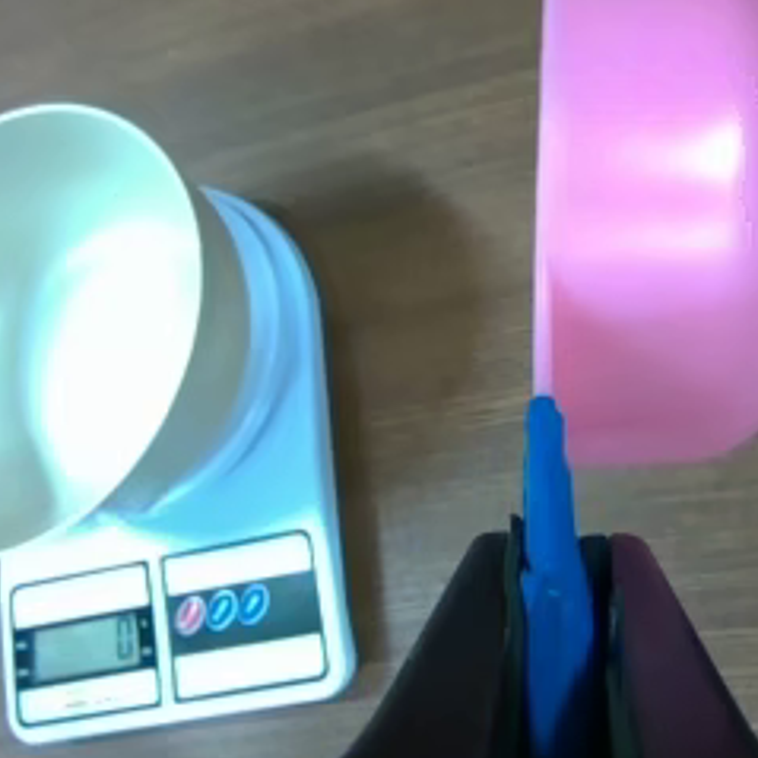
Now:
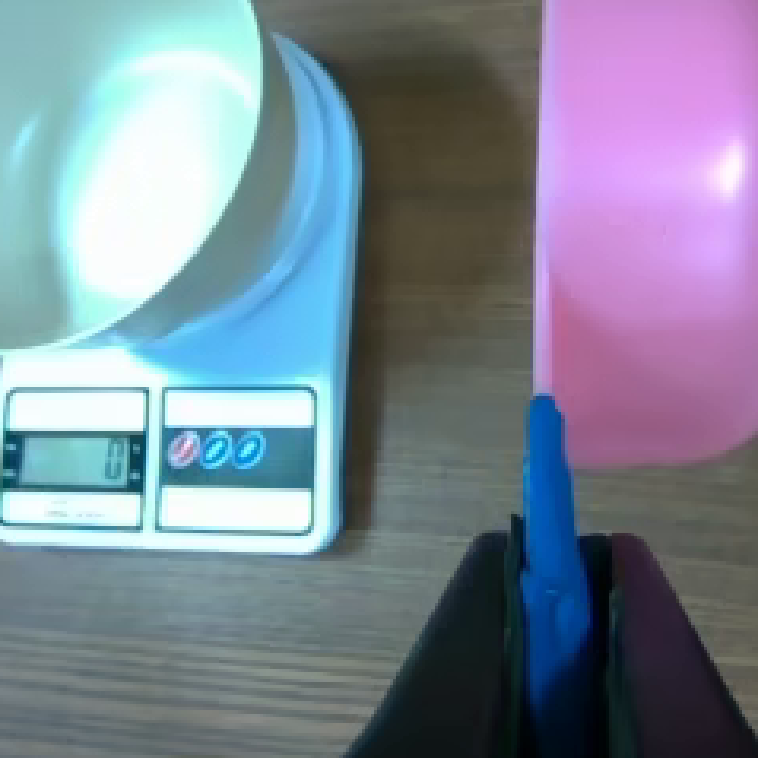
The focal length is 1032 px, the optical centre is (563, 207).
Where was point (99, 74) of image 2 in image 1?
[52, 261]
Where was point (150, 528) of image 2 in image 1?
[169, 701]
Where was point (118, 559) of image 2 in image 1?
[144, 739]
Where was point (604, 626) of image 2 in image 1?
on the gripper
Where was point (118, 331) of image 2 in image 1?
[106, 510]
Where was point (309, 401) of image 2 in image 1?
[304, 543]
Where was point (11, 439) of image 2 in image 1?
[20, 637]
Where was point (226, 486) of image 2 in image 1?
[237, 645]
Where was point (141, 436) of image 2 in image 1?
[146, 609]
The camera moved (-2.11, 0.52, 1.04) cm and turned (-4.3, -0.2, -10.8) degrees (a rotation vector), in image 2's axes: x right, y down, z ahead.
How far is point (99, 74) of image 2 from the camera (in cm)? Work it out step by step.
Same point in image 1: (52, 261)
Lens distortion: small
Corrected for the turn = (52, 261) rotated by (4.3, 0.2, 10.8) degrees = (61, 88)
Disparity in x = 61 - 99 = -38 px
Pixels from centre = 61 - 563 = -502 px
Depth = (focal length * move right - pixels from centre * move ahead) / disparity = (1032 * (-2.11) - (-502) * 1.04) / (-38) = (-2177.52 - (-522.08)) / (-38) = -1655.44 / (-38) = 43.6 cm
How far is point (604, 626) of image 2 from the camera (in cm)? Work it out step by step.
Same point in image 1: it moves with the camera, so can't triangulate
Estimated depth: about 7.8 cm
